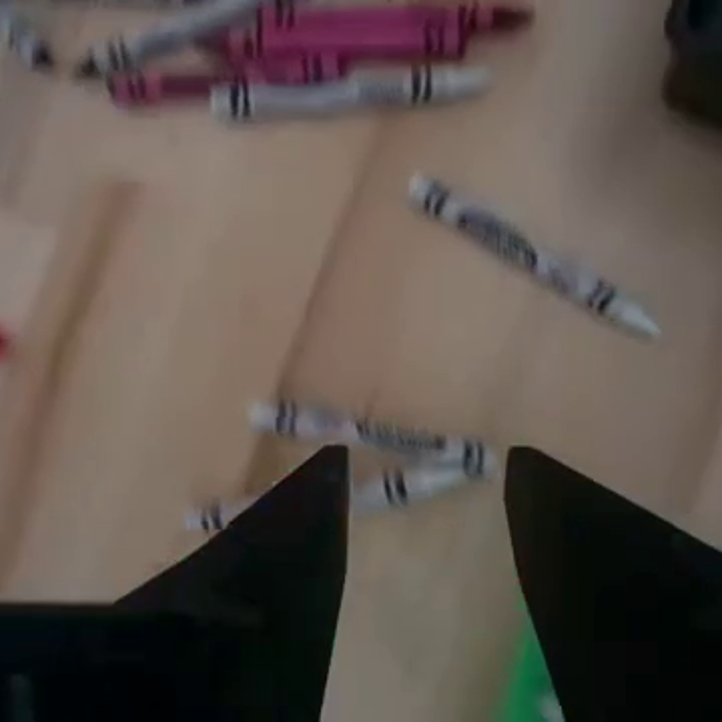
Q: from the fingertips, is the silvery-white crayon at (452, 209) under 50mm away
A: No.
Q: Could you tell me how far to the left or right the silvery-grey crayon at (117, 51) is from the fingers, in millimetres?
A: 100mm left.
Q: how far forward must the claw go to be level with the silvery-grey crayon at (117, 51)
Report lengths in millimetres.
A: 151mm.
